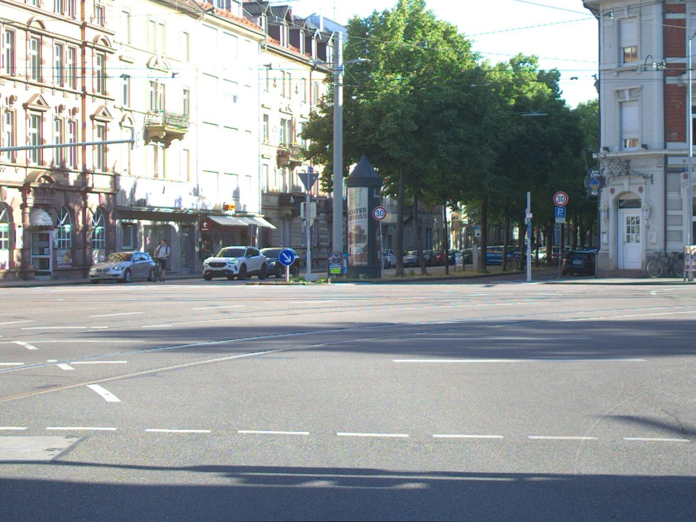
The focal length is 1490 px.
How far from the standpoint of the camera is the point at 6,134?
65.4m

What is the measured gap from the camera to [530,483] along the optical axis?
29.5 ft

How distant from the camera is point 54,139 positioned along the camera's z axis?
69.4 meters

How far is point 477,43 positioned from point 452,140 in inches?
194

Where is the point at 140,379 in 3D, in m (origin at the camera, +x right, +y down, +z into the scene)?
(-2.07, 1.17, 14.83)

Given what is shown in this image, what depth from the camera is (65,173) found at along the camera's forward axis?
69.1m

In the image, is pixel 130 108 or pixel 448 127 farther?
pixel 130 108

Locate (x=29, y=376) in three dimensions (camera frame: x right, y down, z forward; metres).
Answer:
(-3.18, 1.15, 14.90)

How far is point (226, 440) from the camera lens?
10.5 m

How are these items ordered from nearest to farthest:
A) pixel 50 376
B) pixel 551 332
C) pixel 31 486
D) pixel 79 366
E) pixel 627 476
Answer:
pixel 31 486 < pixel 627 476 < pixel 50 376 < pixel 79 366 < pixel 551 332

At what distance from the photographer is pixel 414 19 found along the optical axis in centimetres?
6854

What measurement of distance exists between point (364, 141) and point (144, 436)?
59.7 metres

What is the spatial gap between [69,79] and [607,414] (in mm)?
61329

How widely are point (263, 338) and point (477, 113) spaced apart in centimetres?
5090

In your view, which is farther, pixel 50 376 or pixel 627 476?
pixel 50 376

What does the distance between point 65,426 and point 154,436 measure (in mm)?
824

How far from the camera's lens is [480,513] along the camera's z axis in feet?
26.6

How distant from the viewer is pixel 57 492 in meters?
8.32

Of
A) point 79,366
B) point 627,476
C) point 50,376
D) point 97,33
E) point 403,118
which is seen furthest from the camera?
point 97,33

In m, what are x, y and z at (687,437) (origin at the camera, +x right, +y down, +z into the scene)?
(2.57, 1.32, 11.27)

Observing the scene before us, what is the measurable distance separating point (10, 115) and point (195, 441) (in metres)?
57.5

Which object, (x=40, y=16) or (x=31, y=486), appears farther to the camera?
(x=40, y=16)

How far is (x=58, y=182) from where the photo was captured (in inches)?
2692
